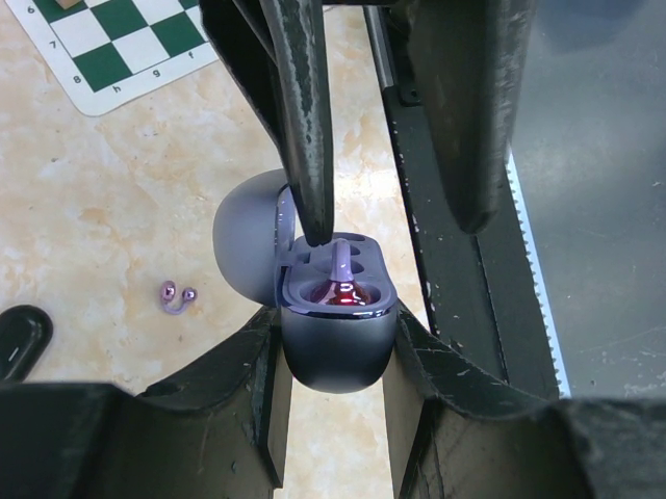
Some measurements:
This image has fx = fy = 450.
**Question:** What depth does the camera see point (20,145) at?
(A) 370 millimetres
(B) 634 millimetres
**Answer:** A

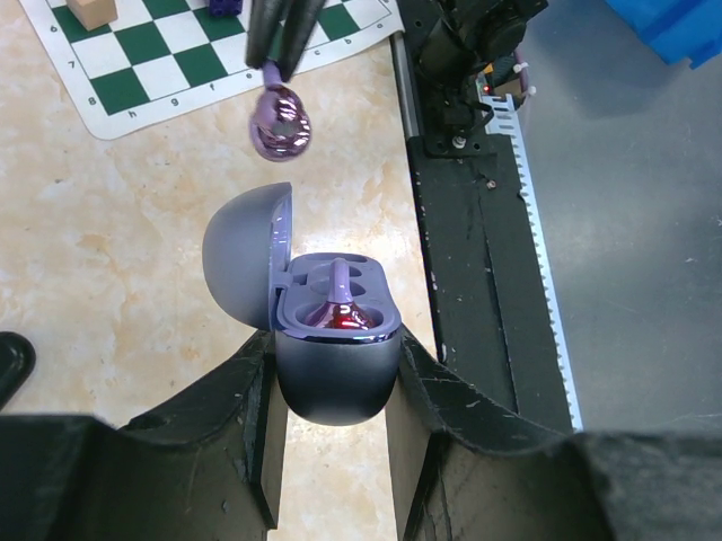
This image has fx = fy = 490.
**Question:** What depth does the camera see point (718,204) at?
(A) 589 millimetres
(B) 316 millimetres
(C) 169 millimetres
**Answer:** A

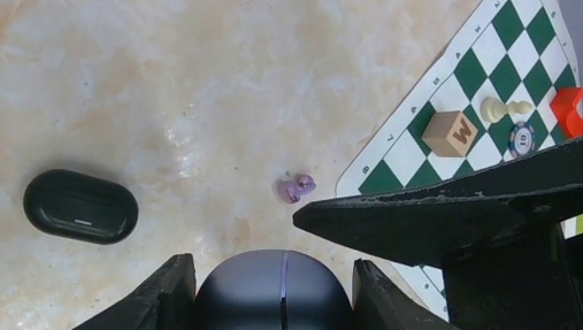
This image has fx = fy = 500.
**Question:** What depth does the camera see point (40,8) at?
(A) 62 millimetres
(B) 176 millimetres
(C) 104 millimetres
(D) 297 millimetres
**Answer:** D

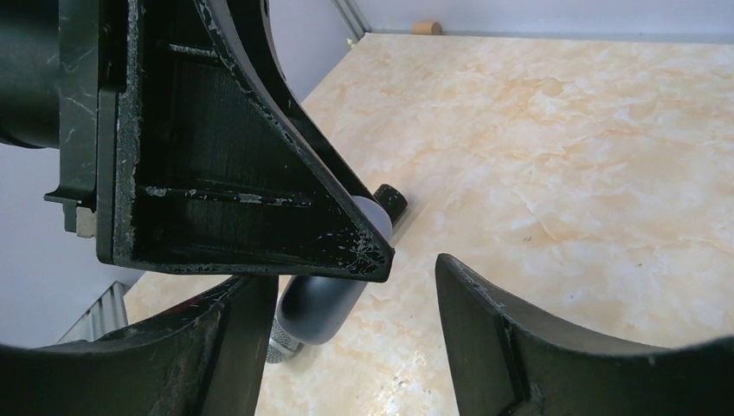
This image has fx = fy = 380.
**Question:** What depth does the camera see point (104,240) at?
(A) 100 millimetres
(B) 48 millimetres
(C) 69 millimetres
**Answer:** A

